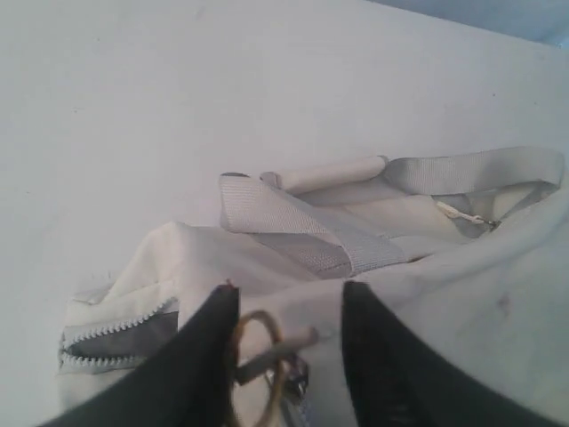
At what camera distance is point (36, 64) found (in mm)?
350

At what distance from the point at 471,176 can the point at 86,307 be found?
0.35 m

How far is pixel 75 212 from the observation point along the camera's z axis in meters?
0.32

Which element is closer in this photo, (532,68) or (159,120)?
(159,120)

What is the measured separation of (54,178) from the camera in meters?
0.33

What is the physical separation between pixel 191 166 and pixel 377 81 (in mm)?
247

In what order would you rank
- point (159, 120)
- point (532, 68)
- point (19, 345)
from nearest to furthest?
point (19, 345) < point (159, 120) < point (532, 68)

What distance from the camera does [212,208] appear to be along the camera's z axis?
37.3 cm

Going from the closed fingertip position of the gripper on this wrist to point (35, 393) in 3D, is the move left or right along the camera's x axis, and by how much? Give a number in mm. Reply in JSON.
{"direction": "left", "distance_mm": 152}

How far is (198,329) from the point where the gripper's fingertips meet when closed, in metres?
0.04

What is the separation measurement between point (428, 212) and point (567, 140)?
0.30 meters

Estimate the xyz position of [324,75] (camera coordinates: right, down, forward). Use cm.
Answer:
(4.6, -13.1, 48.4)

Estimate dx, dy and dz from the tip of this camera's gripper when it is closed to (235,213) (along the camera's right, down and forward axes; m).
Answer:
(-0.035, -0.018, 0.186)

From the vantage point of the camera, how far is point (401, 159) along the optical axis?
0.42 meters

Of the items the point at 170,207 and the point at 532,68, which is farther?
the point at 532,68

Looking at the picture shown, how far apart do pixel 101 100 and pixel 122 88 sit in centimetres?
2.2

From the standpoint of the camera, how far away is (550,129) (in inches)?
22.85

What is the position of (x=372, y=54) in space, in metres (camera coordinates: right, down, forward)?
(0.105, -0.164, 0.517)

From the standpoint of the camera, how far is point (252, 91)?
1.437 ft

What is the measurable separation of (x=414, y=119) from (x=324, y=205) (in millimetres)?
182

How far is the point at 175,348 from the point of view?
8.4 centimetres

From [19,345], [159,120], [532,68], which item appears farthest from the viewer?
[532,68]

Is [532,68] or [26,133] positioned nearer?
[26,133]

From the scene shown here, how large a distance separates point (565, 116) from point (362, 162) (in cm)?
38.6

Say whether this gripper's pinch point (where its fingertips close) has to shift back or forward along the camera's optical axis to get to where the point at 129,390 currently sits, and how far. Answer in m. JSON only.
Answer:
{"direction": "back", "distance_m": 0.050}

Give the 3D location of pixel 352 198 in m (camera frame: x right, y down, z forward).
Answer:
(0.063, 0.004, 0.394)

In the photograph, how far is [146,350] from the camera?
0.826ft
